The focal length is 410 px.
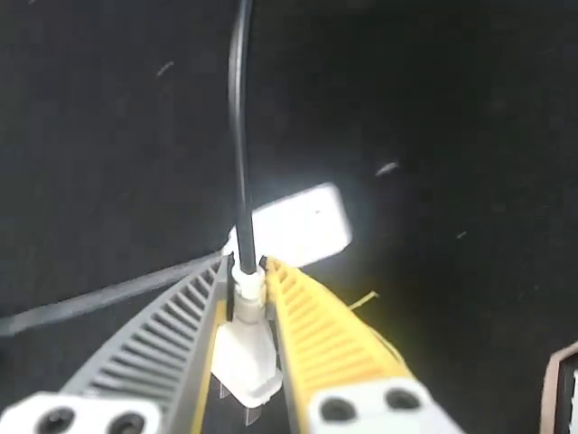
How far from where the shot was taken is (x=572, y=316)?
21.5 centimetres

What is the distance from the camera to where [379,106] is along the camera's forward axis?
20.7 cm

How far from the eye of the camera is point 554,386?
0.718 feet

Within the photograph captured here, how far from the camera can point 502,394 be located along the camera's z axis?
219mm

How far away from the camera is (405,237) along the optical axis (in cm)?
21.3

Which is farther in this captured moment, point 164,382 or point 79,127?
point 79,127

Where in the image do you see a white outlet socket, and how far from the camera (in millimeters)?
(302, 221), 212 millimeters

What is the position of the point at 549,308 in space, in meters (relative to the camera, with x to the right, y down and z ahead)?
(0.141, 0.051, 0.215)

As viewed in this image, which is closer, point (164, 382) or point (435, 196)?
point (164, 382)

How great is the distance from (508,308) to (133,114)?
0.217 meters

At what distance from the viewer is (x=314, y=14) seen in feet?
0.666

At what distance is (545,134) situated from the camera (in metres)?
0.208

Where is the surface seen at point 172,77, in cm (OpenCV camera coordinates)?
(-5.3, -6.7, 20.5)

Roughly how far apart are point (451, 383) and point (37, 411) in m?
0.207

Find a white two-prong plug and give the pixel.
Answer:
[245, 353]

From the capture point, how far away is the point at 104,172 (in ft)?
0.686

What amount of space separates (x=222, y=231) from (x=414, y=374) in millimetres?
127
